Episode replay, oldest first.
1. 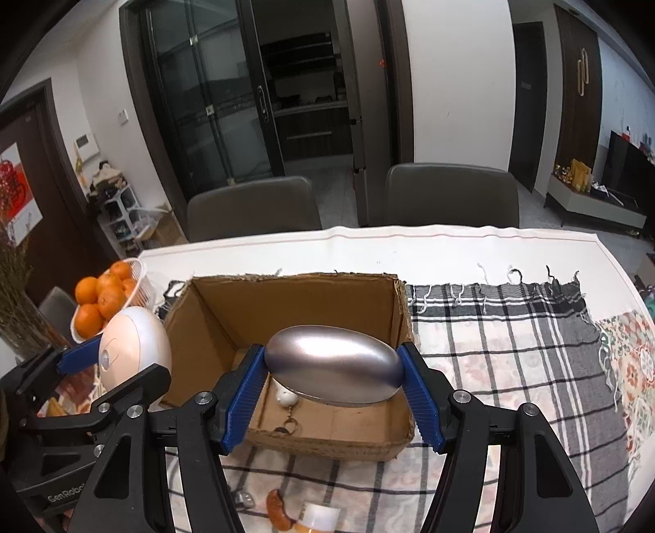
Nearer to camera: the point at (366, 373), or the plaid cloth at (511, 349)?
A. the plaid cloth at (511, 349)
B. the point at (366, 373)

B

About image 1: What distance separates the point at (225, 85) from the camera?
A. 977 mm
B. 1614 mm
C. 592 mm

A

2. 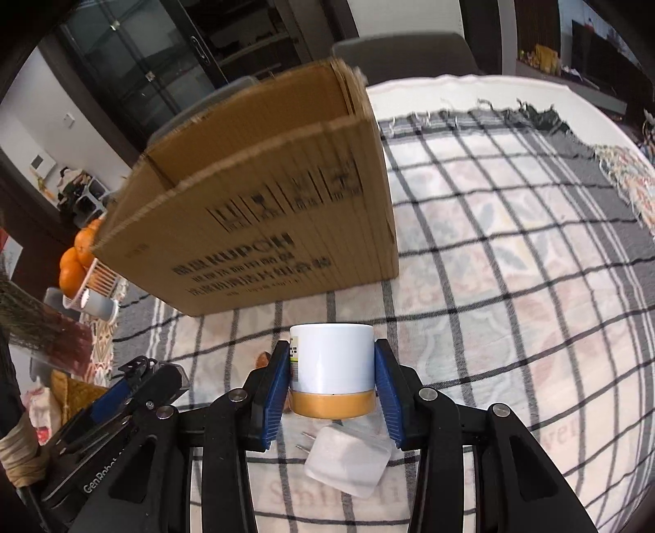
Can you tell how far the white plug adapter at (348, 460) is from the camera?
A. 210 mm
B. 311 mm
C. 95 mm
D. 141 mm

D

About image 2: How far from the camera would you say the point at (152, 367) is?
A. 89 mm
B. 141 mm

B

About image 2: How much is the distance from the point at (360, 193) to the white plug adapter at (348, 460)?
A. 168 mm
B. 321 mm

A

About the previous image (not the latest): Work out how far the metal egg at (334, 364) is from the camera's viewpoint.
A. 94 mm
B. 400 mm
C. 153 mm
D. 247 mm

A

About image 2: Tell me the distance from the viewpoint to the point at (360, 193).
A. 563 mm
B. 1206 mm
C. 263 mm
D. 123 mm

D

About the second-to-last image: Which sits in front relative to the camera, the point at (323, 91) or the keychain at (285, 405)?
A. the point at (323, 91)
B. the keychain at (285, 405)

B

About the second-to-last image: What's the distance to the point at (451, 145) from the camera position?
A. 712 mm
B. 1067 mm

B

